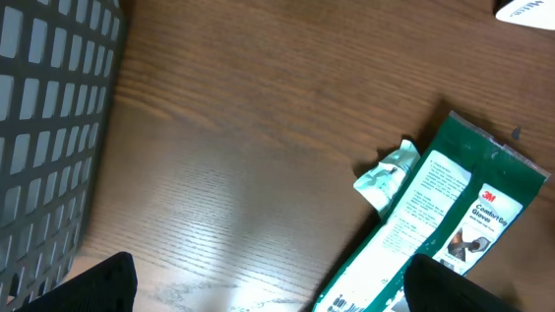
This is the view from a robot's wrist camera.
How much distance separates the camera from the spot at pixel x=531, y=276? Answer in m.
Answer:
Somewhere near 0.417 m.
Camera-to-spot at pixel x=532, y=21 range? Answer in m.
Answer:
0.356 m.
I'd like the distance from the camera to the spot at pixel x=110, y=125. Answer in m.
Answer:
Around 0.362 m.
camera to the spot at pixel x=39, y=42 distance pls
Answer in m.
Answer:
Close to 0.195 m.
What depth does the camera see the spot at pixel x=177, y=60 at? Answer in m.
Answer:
Roughly 0.355 m.
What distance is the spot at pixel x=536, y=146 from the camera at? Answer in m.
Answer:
The camera is 0.392 m from the spot at pixel x=536, y=146.
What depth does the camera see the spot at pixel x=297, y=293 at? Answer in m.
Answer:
That's 0.403 m.
